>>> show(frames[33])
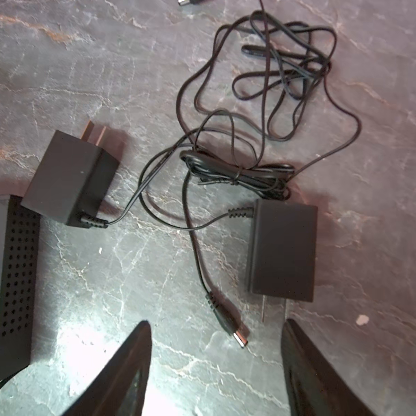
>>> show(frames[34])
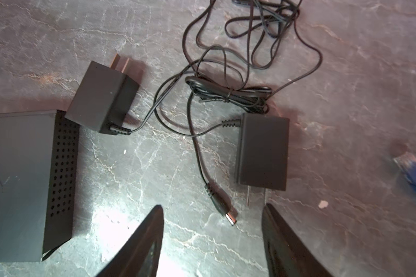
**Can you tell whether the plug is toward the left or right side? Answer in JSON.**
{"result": "left"}

